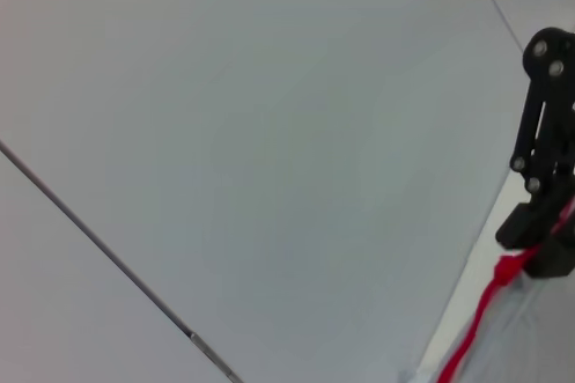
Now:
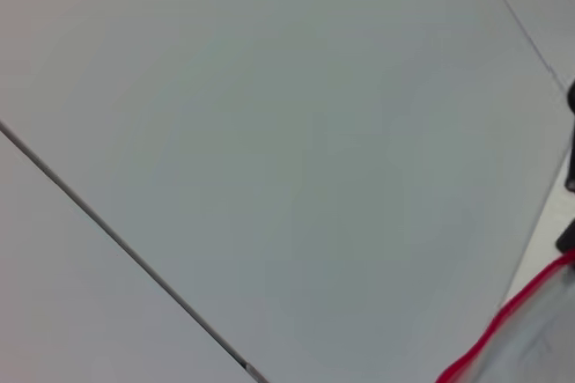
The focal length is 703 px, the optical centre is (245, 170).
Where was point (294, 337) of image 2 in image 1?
[243, 306]
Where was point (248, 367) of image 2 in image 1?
[193, 336]
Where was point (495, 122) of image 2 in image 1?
[460, 91]
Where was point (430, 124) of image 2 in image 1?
[393, 91]
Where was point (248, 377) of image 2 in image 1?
[192, 347]
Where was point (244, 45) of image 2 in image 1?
out of view
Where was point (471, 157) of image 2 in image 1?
[433, 127]
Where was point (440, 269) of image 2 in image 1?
[397, 239]
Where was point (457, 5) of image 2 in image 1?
out of view
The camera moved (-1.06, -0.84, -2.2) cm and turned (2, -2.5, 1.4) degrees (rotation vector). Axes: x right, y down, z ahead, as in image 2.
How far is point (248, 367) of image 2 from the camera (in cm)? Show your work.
In image 1: (193, 336)
Lens distortion: small
Without the rotation = (193, 336) rotated by (-2, 2.5, -1.4) degrees = (228, 363)
Shift in x = 228 − 248 = -20 px
Pixels from centre = 228 − 245 = -17 px
Depth = (focal length × move right − pixels from centre × move ahead) / shift = (703 × (-1.06) − (-17) × (-2.2)) / (-20) = (-745.18 − 37.4) / (-20) = -782.58 / (-20) = 39.1 cm
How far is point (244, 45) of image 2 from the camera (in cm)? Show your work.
In image 1: out of view, so can't triangulate
Estimated depth ≈ 43.2 cm
